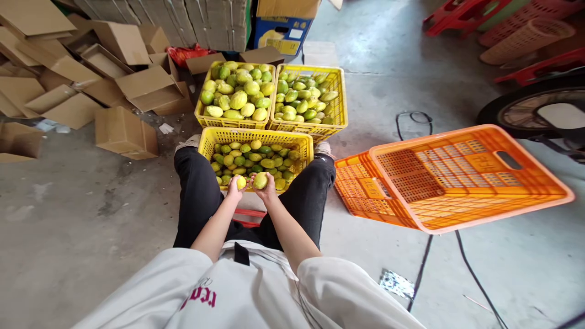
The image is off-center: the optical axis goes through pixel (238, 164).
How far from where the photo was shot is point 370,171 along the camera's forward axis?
571 mm

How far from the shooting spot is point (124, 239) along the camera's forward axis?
76.8cm

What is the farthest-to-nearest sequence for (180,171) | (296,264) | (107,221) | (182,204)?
(107,221) > (180,171) > (182,204) > (296,264)

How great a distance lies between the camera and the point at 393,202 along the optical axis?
1.738ft

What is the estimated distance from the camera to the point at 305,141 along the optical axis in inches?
25.08

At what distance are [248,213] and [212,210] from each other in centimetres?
31.8

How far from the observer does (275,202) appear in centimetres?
43.3

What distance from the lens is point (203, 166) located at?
1.428ft

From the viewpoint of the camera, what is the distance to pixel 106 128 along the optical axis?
672mm

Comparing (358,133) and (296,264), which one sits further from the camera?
(358,133)

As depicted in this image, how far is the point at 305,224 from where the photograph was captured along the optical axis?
0.372 m

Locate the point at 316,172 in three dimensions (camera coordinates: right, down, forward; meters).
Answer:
(0.233, 0.031, 0.426)

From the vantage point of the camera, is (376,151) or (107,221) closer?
(376,151)

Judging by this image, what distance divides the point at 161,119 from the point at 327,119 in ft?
3.335

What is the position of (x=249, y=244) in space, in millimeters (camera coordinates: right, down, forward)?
(23, 247, 332)

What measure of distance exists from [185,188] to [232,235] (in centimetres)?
20.8

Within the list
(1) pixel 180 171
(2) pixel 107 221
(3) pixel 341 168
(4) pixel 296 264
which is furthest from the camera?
(2) pixel 107 221

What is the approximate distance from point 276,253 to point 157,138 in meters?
0.979

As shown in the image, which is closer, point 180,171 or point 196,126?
point 180,171

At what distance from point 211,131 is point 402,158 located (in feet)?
3.782

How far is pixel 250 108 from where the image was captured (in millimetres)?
608

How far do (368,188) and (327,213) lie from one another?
10.70 inches

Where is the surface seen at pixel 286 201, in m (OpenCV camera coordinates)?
(0.147, 0.150, 0.444)
